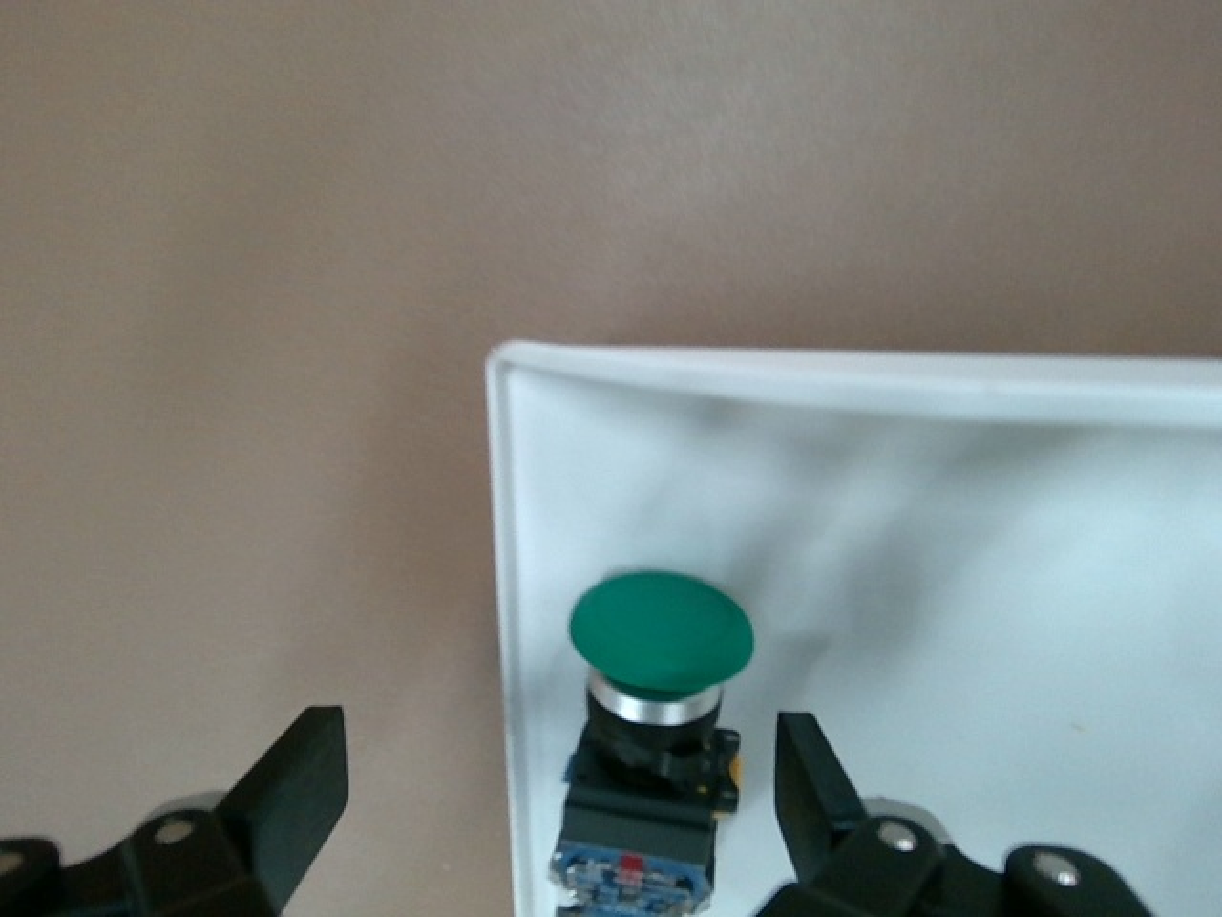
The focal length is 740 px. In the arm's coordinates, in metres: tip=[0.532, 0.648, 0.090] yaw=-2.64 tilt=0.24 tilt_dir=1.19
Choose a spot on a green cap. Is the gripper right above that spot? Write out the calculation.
Green cap: pixel (659, 631)
Where the gripper would land: (578, 700)
Gap right in the image ≈ 0.019 m
Gap up in the image ≈ 0.020 m
Image right, in the arm's axes = (cos(yaw), sin(yaw)) = (cos(-2.64), sin(-2.64)) = (-0.877, -0.481)
Image up, in the arm's axes = (-sin(yaw), cos(yaw)) = (0.481, -0.877)
Move = gap right × image right + gap up × image up = 0.019 × (-0.877, -0.481) + 0.020 × (0.481, -0.877) = (-0.007, -0.027) m
Target = tip + move = (0.532, 0.648) + (-0.007, -0.027) = (0.525, 0.621) m
Distance to move = √((-0.007)² + (-0.027)²) = 0.028 m
Lined up (within 0.02 m)? 0.028 ≥ 0.02, so no
